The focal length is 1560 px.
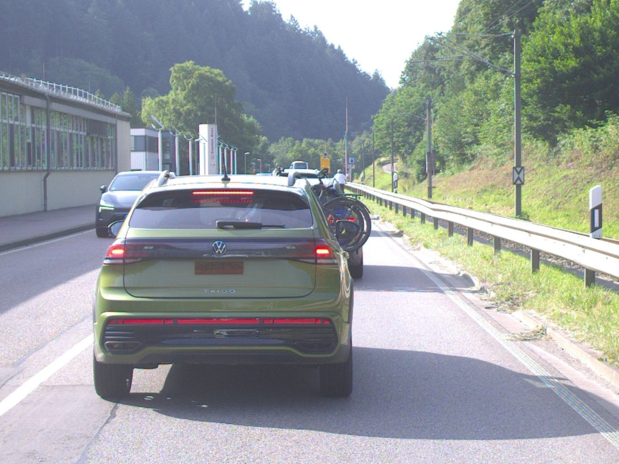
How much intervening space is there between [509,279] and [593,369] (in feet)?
24.4

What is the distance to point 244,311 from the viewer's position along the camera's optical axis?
9.50 metres

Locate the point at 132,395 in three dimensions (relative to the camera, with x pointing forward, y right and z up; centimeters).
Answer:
(983, -111, -102)

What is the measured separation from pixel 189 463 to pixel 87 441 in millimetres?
678

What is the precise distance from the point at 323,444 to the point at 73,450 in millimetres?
1448

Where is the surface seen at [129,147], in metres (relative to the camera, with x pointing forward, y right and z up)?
(74.01, -8.54, 3.97)

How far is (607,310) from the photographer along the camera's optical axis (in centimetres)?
1492

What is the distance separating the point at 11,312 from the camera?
16.8m

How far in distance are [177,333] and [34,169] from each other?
41.3 metres

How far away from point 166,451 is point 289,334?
1.23 metres

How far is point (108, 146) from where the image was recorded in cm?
6770

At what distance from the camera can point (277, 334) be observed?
9.34m

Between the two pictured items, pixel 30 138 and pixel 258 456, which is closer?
pixel 258 456

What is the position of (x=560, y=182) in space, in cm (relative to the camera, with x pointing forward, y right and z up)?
(7899, 1276, 251)

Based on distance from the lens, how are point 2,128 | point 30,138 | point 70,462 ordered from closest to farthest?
point 70,462 → point 2,128 → point 30,138

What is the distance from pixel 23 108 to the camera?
47967 millimetres

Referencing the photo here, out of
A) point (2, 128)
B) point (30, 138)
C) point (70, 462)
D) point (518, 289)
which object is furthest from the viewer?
point (30, 138)

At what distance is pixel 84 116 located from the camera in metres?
60.7

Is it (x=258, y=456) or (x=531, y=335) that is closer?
(x=258, y=456)

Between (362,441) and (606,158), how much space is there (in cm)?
6932

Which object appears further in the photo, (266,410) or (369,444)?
(266,410)

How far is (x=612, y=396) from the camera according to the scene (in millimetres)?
10832

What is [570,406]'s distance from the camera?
10336mm
